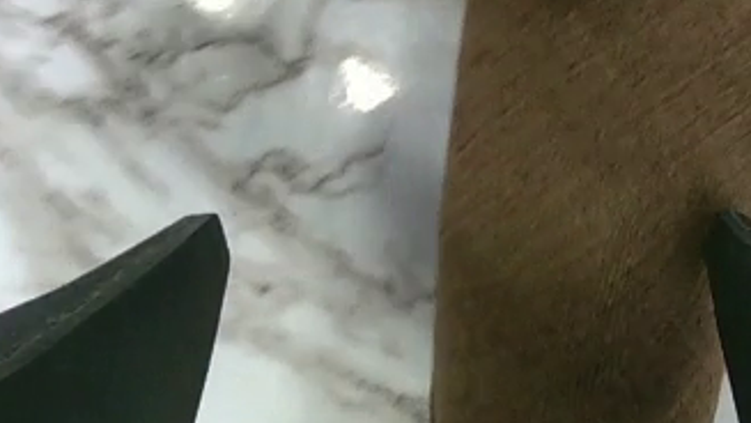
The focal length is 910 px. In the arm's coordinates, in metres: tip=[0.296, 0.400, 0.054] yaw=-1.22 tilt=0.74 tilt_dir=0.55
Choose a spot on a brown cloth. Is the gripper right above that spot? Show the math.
Brown cloth: pixel (639, 35)
Spot straight below the gripper: (465, 236)
Offset right in the image ≈ 0.028 m
Offset up in the image ≈ 0.033 m
Image right, in the arm's axes = (cos(yaw), sin(yaw)) = (cos(-1.22), sin(-1.22)) = (0.344, -0.939)
Image up, in the arm's axes = (-sin(yaw), cos(yaw)) = (0.939, 0.344)
Move = offset right × image right + offset up × image up = 0.028 × (0.344, -0.939) + 0.033 × (0.939, 0.344) = (0.041, -0.015) m
Target = tip + move = (0.296, 0.400) + (0.041, -0.015) = (0.337, 0.385) m
Length of the move = √(0.041² + (-0.015)²) = 0.044 m
Lined up (within 0.02 m)? 0.044 ≥ 0.02, so no
